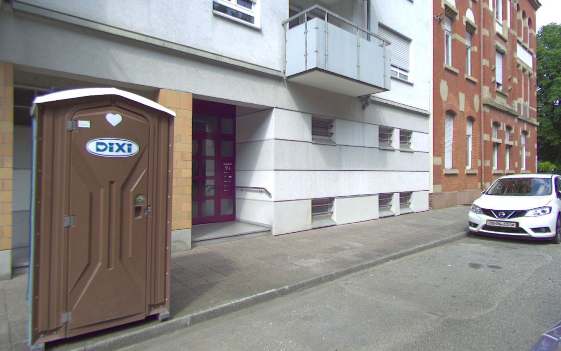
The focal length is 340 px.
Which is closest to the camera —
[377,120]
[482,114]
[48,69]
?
[48,69]

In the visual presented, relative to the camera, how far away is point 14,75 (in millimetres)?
4673

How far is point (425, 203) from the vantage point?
12.3 metres

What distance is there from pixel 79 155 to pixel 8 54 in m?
2.84

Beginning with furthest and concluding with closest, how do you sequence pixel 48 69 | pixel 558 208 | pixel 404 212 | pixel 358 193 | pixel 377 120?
1. pixel 404 212
2. pixel 377 120
3. pixel 358 193
4. pixel 558 208
5. pixel 48 69

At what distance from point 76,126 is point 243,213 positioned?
19.1 ft

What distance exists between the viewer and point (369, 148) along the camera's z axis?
10.0m

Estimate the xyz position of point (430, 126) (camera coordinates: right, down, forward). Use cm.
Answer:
(564, -177, 1256)

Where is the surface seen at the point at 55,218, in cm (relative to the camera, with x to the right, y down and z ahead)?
(-188, 34, 284)

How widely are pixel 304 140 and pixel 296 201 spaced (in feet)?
4.67

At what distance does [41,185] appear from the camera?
279 cm

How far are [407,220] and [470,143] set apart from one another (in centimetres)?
848

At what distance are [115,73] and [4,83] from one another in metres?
1.44

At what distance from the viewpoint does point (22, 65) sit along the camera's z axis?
466 cm

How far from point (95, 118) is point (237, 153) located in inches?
228

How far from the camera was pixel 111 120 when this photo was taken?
3077 mm

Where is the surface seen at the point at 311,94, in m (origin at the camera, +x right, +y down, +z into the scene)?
(0.77, -1.94, 8.37)

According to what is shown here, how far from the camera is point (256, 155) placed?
26.7 ft

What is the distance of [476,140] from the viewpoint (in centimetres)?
1572

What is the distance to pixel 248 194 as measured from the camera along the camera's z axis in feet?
27.6

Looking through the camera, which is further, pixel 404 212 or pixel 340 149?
pixel 404 212

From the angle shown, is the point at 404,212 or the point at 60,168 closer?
the point at 60,168

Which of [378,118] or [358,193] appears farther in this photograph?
[378,118]
